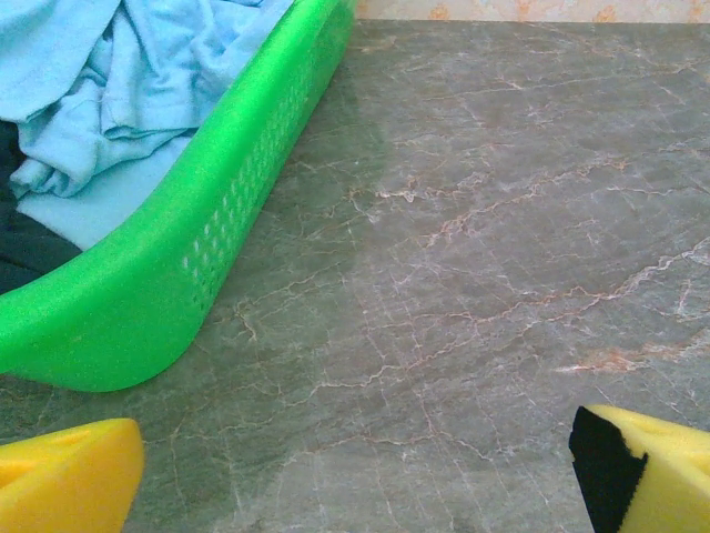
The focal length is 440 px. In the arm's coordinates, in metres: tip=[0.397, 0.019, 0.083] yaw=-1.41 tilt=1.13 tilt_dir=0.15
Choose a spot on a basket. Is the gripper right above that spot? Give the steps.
Basket: pixel (168, 301)
Where the gripper would land: (354, 499)
Gap right in the picture: about -0.062 m
Gap up in the picture: about 0.051 m
Picture right, in the arm's axes = (cos(yaw), sin(yaw)) = (cos(-1.41), sin(-1.41)) = (0.160, -0.987)
Picture up, in the arm's axes = (-sin(yaw), cos(yaw)) = (0.987, 0.160)
Move = gap right * picture right + gap up * picture up = -0.062 * (0.160, -0.987) + 0.051 * (0.987, 0.160) = (0.040, 0.069) m
New position = tip + move = (0.397, 0.019) + (0.040, 0.069) = (0.437, 0.088) m
Length of the move = sqrt(0.040^2 + 0.069^2) = 0.080 m
Lined up (within 0.02 m)? 0.080 >= 0.02, so no
